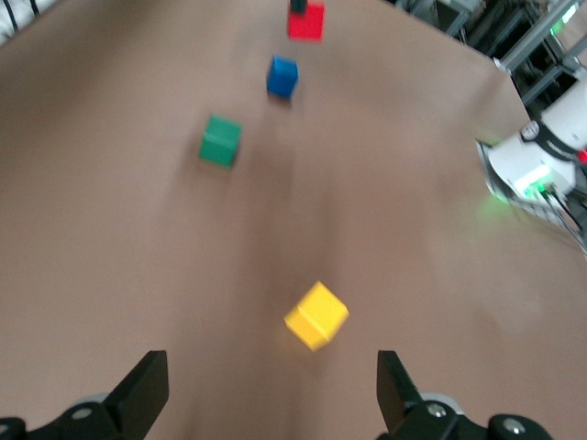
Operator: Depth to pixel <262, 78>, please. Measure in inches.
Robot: around 28.1 inches
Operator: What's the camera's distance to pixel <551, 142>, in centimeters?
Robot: around 78.4 centimeters
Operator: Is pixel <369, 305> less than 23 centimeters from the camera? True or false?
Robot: false
